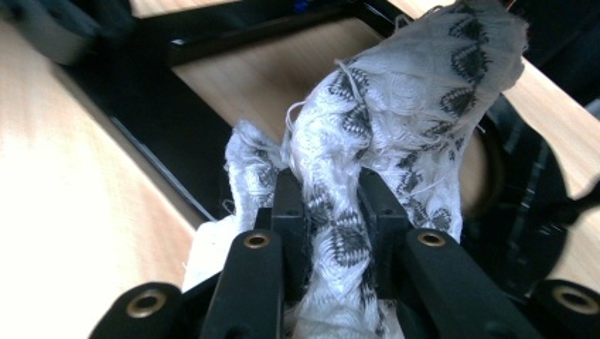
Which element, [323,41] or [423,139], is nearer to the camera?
[423,139]

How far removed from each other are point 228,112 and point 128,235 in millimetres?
77

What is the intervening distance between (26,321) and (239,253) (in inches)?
2.79

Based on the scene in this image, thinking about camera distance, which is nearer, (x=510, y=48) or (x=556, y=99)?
(x=510, y=48)

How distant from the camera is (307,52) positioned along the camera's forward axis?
8.46 inches

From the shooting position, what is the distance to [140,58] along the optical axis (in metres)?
0.146

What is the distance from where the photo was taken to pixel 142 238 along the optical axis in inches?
4.24

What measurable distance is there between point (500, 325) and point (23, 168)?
0.476 ft

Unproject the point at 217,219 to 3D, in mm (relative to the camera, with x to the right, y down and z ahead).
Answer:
(-26, 16, 95)

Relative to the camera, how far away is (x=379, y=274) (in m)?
0.075

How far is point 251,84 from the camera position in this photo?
17.6 cm

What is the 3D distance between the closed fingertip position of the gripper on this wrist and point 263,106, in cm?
7.5

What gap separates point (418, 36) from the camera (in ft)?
0.312

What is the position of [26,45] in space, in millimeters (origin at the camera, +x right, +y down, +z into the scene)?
(-125, -57, 140)

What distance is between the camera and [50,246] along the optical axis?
0.319ft

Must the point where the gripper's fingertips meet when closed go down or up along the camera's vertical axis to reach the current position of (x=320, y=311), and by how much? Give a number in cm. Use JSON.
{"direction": "down", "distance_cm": 2.6}

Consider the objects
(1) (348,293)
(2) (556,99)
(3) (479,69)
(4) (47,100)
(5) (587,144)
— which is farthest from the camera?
(2) (556,99)

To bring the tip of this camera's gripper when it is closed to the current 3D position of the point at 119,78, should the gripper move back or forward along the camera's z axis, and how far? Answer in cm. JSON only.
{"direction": "forward", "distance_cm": 2.3}

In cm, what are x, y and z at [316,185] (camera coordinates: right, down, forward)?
(0.5, 0.4, 8.3)

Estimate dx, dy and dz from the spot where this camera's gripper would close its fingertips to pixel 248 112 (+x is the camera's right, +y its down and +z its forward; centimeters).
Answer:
(-3.6, -3.7, 4.9)

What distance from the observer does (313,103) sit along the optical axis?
9.1cm

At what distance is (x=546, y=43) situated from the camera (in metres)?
1.381

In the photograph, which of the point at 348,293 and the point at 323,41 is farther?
the point at 323,41

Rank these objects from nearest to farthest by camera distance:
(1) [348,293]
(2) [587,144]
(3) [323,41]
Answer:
(1) [348,293], (3) [323,41], (2) [587,144]

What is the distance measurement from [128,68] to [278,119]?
0.074 metres

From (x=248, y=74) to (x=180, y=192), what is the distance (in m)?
0.092

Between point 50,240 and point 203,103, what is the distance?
78 millimetres
